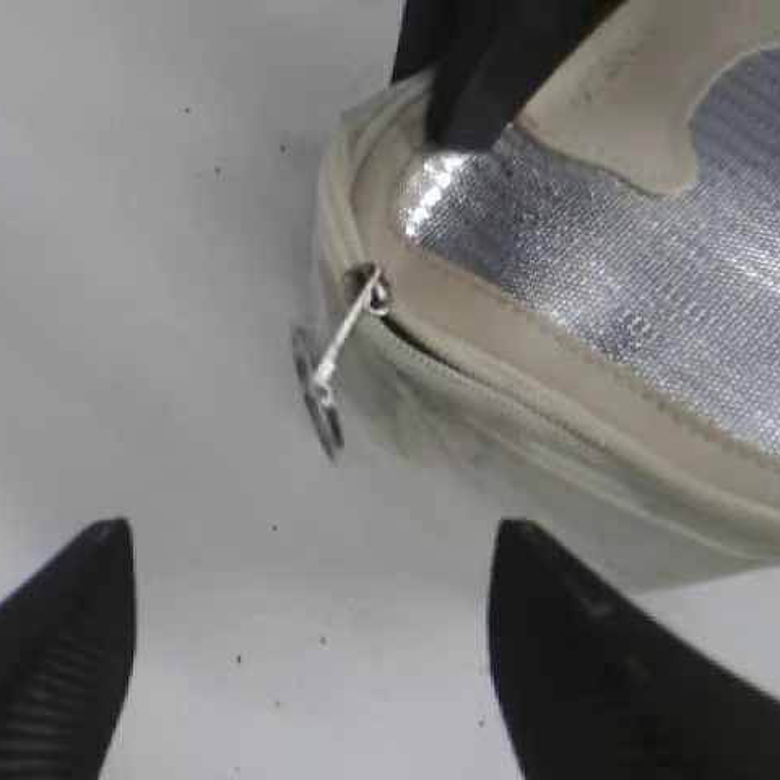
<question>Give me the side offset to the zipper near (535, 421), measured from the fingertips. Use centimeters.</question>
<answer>4.4 centimeters right</answer>
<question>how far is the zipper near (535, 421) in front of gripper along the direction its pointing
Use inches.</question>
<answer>1.7 inches</answer>
